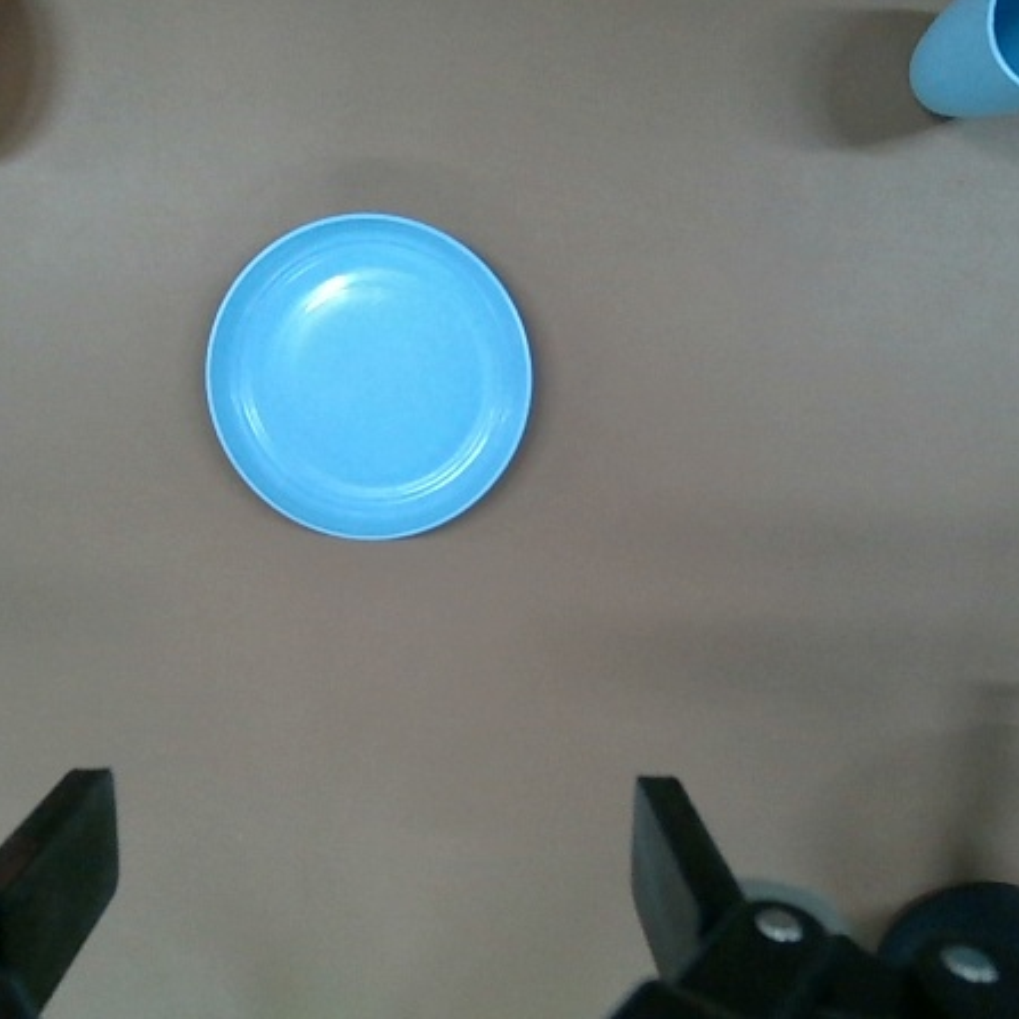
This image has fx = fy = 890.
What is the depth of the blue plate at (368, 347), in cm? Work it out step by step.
Actual size ≈ 19.9 cm
Edge pixels: (368, 215), (368, 539)
Size in pixels = 539 − 215 = 324 px
Depth = focal length × actual size / size in pixels = 890 × 19.9 / 324 = 54.7 cm
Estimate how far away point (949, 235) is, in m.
0.531
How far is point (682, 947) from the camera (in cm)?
11.8
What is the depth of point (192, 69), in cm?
52.9
